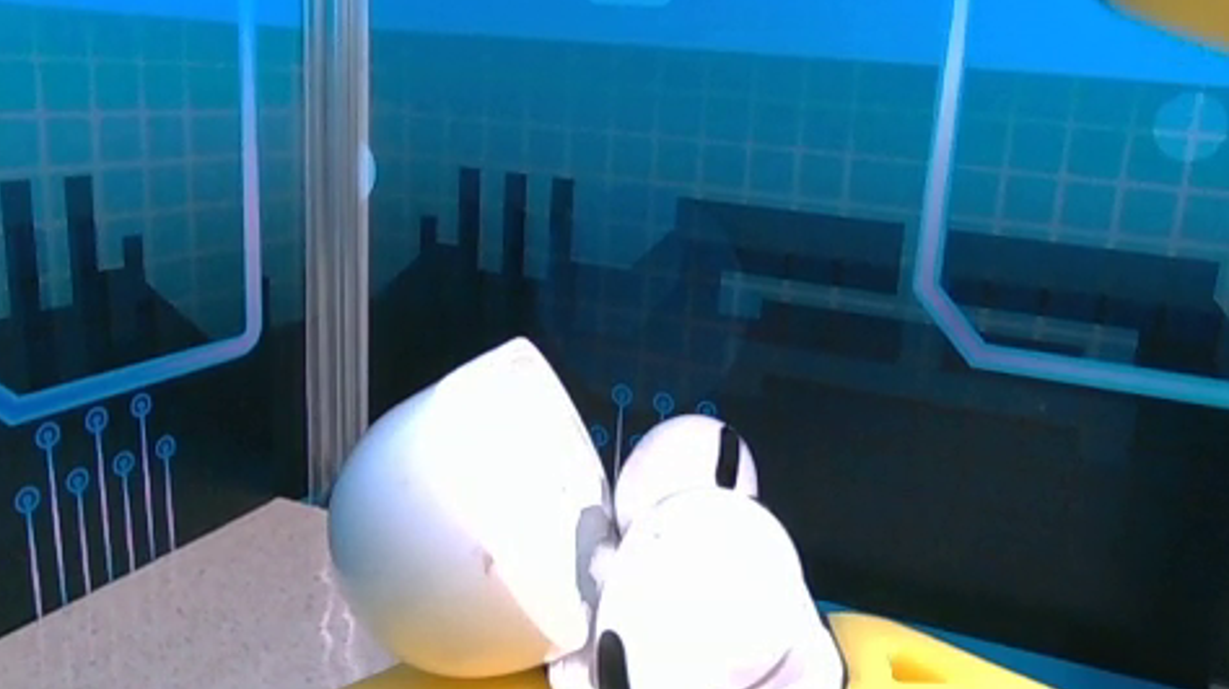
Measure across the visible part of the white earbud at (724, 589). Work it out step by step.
Physical span ≈ 1.6 cm
Endpoints: (595, 622), (802, 570)
Apparent span = sqrt((802 - 595)^2 + (622 - 570)^2) = 213 px
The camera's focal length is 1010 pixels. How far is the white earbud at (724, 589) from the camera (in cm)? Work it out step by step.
Distance = focal length * physical span / apparent span = 1010 * 1.6 / 213 = 7.6 cm
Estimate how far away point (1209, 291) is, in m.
0.655
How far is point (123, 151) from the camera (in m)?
0.687
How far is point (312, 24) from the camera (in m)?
0.818
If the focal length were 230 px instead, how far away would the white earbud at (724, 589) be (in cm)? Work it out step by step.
Distance = focal length * physical span / apparent span = 230 * 1.6 / 213 = 1.7 cm
